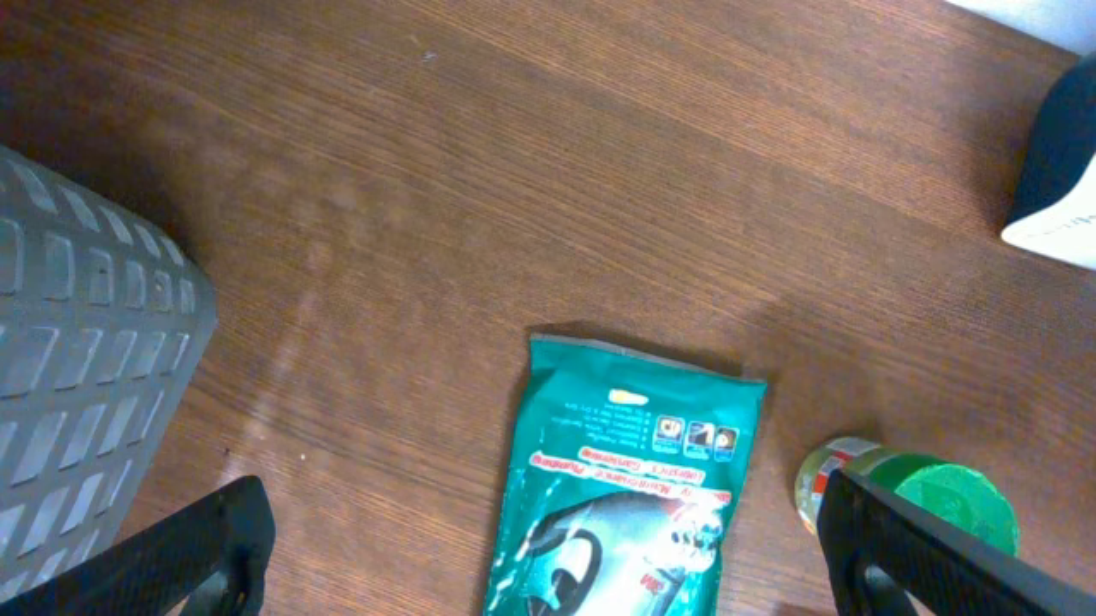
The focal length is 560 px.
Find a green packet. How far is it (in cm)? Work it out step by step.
Position in the image: (637, 421)
Edge pixels: (510, 471), (732, 513)
Size in the image = sqrt((732 - 510)**2 + (513 - 471)**2) = 226 px
True size ~ 12.8 cm
Distance from the camera = focal length * true size / size in the image = 560 * 12.8 / 226 = 31.7 cm
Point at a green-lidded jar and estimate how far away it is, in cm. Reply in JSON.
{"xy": [937, 485], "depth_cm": 25.7}
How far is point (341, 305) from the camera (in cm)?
33.4
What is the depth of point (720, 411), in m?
0.315
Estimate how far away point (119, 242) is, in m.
0.224
